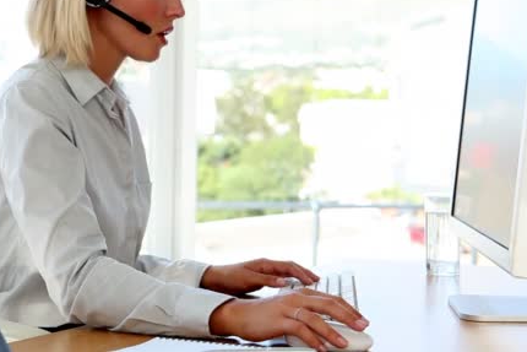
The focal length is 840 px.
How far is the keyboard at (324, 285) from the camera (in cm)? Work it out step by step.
Edge pixels: (278, 290), (358, 307)
Physical size ≈ 11.8 cm
Apparent size = √((358 - 278)² + (307 - 290)²) = 82 px
Distance = focal length · physical size / apparent size = 840 · 11.8 / 82 = 120.9 cm
